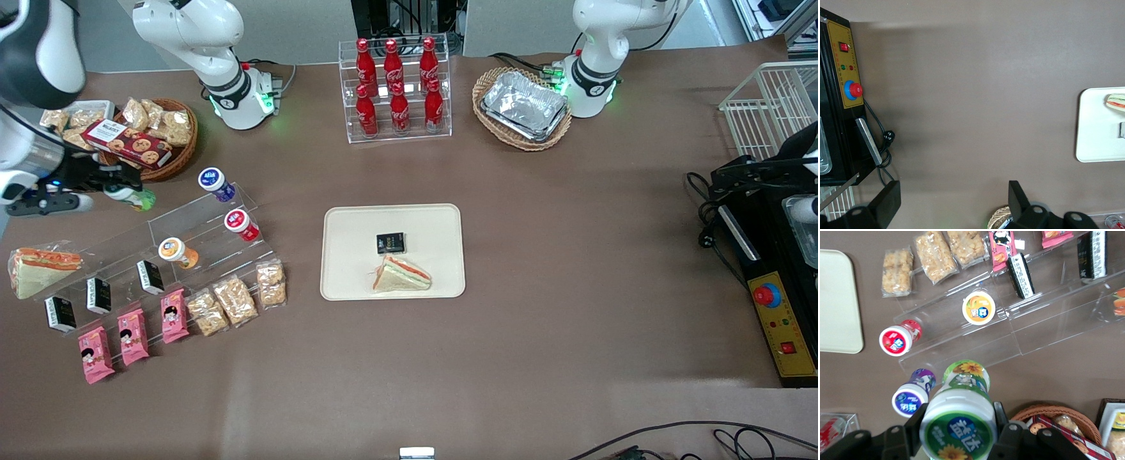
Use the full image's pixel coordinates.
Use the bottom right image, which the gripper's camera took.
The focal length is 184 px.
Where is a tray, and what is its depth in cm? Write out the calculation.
Position in the image: (839, 302)
Endpoints: (841, 252), (841, 352)
Size in pixels = 352 − 252 = 100 px
Actual size ≈ 27.0 cm
Distance = focal length × actual size / size in pixels = 184 × 27.0 / 100 = 49.7 cm
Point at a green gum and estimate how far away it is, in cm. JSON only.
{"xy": [961, 415], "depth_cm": 11.5}
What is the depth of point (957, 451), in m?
0.123
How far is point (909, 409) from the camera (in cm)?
29.8
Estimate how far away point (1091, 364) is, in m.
0.496
